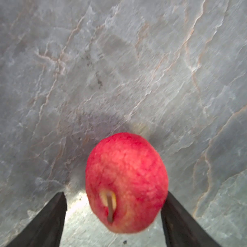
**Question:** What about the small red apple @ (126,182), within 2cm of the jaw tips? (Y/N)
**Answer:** N

